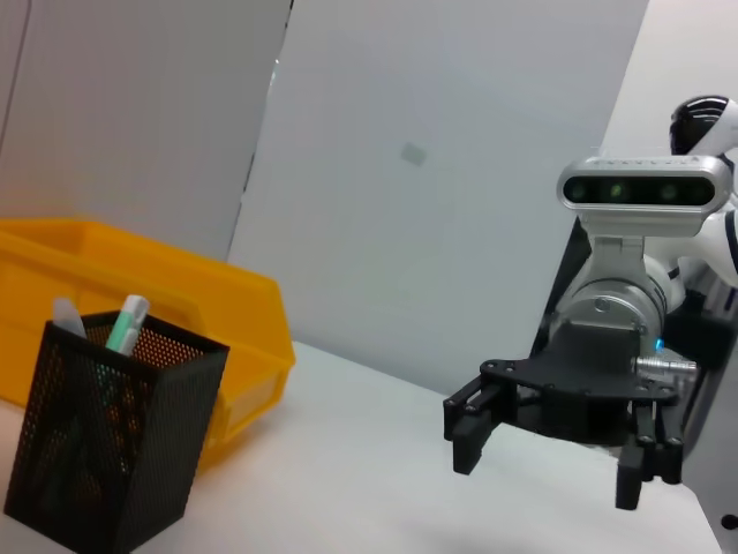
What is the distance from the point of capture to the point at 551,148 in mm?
816

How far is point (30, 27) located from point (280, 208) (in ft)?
1.40

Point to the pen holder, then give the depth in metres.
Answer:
(105, 443), 0.355 metres

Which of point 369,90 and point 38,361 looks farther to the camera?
point 369,90

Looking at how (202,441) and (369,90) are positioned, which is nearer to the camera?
(202,441)

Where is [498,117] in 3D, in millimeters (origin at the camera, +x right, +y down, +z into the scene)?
(160, -190, 820)

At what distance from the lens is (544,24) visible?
0.80 m

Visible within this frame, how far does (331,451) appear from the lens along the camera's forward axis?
0.58m

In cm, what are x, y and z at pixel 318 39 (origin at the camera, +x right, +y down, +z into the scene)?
(-5.2, -29.2, 85.7)

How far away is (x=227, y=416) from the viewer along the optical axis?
460 millimetres

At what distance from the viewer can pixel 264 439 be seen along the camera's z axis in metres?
0.57

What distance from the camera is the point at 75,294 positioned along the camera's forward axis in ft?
1.55

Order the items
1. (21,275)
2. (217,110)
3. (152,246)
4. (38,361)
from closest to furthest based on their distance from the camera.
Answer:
1. (38,361)
2. (21,275)
3. (152,246)
4. (217,110)

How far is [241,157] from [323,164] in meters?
0.10

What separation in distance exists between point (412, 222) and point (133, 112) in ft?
1.17

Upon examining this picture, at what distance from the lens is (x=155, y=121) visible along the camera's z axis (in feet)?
2.19

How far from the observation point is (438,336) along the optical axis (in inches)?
34.08

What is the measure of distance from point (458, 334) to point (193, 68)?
0.43 m
